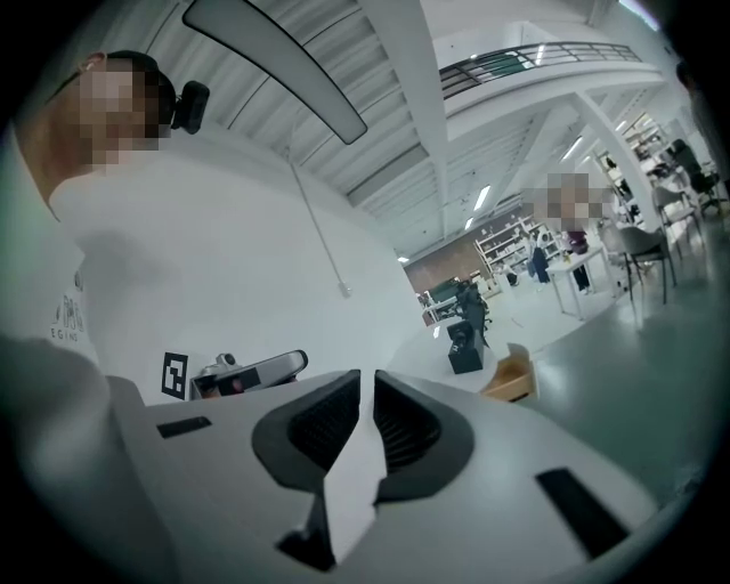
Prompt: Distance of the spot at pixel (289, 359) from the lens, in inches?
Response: It's roughly 7in from the lens.

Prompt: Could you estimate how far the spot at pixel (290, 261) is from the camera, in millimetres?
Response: Maybe 777mm.

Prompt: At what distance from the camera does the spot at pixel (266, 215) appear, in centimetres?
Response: The spot at pixel (266, 215) sits about 76cm away.

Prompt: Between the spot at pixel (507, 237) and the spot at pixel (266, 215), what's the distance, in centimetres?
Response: Somewhere around 658cm.

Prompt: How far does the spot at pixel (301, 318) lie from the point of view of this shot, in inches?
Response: I'd say 27in.

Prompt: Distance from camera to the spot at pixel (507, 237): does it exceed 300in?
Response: No

